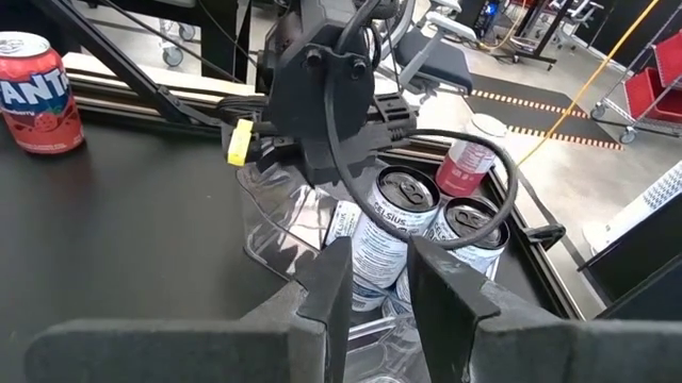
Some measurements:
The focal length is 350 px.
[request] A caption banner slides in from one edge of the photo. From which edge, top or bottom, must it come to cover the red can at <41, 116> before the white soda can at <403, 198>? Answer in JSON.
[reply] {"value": "top"}
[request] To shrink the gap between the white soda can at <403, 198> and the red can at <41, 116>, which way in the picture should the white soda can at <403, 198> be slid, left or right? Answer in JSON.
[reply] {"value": "left"}
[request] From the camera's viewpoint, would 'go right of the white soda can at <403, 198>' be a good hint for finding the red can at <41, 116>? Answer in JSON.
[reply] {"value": "no"}
